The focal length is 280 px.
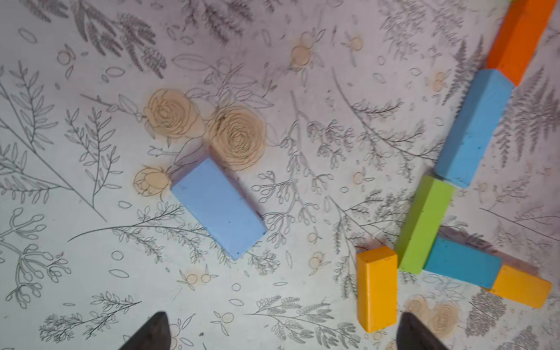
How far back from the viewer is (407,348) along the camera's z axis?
3.40 inches

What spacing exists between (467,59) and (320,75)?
13.0 centimetres

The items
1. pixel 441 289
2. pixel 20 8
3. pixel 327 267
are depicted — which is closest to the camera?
pixel 20 8

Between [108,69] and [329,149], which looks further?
[329,149]

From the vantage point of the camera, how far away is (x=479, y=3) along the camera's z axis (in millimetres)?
212

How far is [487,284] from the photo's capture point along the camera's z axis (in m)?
0.264

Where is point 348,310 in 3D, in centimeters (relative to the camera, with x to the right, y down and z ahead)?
(5.7, 10.5, 23.7)

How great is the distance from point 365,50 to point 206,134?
122 millimetres

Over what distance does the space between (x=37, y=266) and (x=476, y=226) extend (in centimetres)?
33.7

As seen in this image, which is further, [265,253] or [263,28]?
[265,253]

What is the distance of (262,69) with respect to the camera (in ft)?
0.577

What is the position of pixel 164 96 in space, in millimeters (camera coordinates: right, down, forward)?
(-67, -42, 163)

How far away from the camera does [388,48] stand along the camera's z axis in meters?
0.198

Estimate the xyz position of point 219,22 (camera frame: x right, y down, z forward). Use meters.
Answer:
(-0.035, -0.084, 0.163)

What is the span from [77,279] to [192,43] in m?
0.146

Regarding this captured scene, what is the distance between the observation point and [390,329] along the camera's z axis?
10.09 inches

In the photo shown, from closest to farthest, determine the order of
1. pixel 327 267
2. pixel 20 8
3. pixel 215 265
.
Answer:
pixel 20 8 → pixel 215 265 → pixel 327 267

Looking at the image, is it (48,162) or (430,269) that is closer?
(48,162)

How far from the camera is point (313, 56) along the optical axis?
183 millimetres

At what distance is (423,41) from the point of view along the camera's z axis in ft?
0.674

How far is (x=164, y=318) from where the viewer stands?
9.5cm

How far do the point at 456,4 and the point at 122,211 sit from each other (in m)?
0.270

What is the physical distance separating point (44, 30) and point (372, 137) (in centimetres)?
20.3
